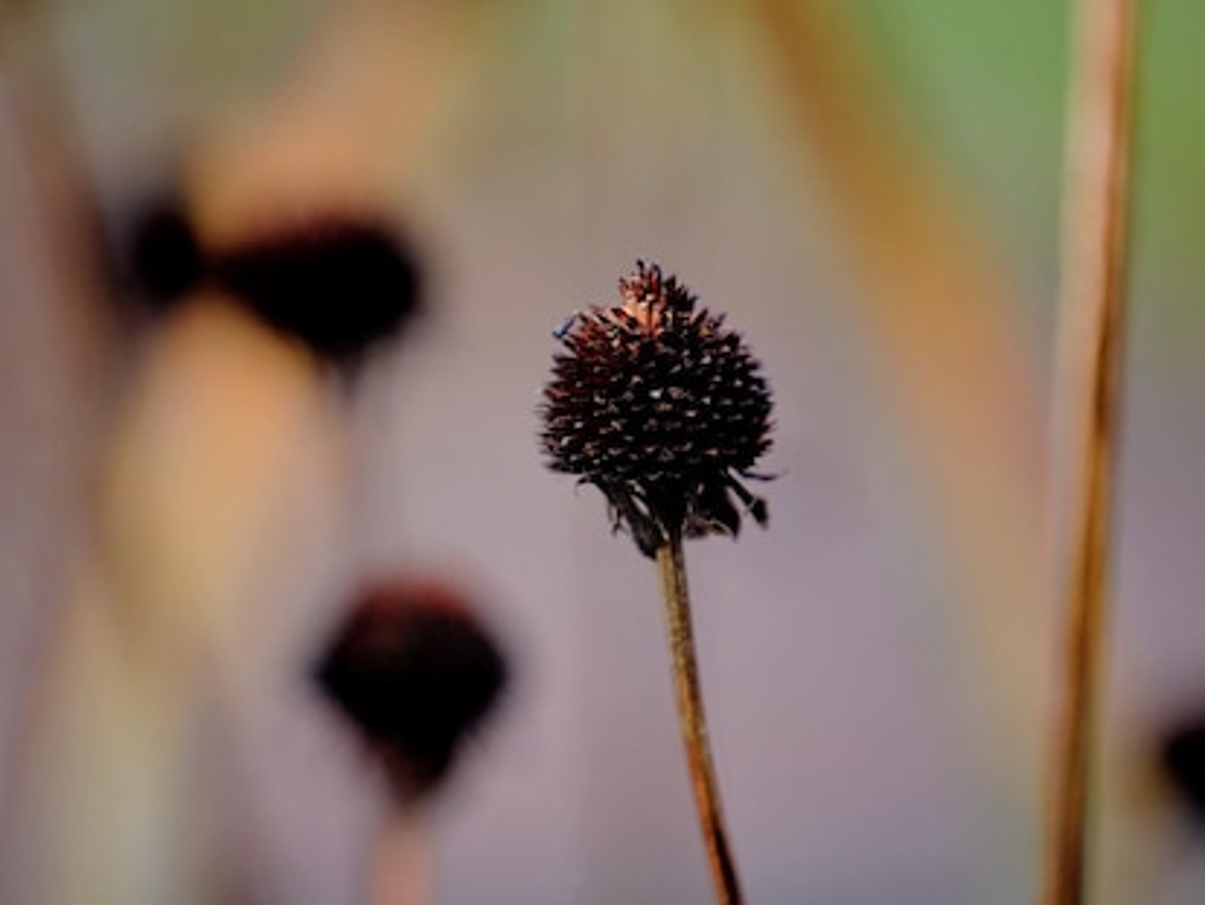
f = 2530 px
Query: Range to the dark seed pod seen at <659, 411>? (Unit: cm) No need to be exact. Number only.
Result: 17
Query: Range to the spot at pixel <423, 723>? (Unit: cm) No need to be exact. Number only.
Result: 23
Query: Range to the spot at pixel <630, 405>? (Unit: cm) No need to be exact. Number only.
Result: 17
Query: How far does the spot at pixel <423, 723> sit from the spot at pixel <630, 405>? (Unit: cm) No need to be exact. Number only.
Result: 6
